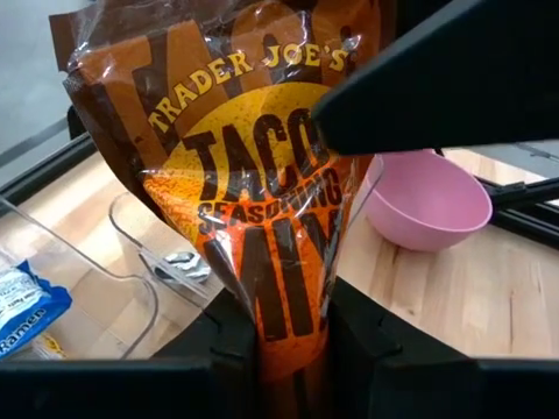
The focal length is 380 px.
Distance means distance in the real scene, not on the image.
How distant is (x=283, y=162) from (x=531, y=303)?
48.3 cm

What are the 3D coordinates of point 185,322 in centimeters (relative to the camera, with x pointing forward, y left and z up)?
(34.4, 8.8, -10.6)

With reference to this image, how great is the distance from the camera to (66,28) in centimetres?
8.5

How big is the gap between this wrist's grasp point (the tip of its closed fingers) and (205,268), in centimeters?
29.6

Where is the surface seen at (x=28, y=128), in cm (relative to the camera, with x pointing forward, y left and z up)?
(182.7, 128.6, 41.6)

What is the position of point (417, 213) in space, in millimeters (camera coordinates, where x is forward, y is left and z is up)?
(501, -177, -5)

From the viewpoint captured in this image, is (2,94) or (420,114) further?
(2,94)

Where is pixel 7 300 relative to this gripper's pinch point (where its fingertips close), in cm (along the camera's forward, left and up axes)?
(15.1, 20.2, -4.8)

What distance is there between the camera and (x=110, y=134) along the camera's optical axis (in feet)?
0.276

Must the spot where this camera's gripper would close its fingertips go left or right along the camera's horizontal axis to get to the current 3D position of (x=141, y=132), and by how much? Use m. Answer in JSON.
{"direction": "left", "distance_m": 0.032}

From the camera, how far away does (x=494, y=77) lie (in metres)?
0.073

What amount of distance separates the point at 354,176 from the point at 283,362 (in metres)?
0.041

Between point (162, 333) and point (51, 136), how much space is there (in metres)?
1.869

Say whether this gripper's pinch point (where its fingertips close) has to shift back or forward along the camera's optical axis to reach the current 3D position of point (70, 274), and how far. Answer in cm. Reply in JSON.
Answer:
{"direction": "forward", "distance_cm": 24.5}

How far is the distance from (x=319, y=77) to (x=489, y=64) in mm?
32

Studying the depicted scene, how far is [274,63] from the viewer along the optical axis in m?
0.082

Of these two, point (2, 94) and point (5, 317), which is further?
point (2, 94)

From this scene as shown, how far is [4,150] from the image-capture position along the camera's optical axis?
1686 mm

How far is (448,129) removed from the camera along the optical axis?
0.250 feet

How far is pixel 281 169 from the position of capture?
80mm

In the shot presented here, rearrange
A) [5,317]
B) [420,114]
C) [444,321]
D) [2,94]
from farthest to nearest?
[2,94] → [444,321] → [5,317] → [420,114]

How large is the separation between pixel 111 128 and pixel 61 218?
380mm

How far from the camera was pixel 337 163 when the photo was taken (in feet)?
0.260

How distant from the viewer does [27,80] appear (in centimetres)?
214.2

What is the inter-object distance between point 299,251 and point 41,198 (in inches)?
17.42

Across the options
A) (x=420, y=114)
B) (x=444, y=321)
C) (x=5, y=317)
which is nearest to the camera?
(x=420, y=114)

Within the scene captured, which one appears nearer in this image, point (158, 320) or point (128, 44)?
point (128, 44)
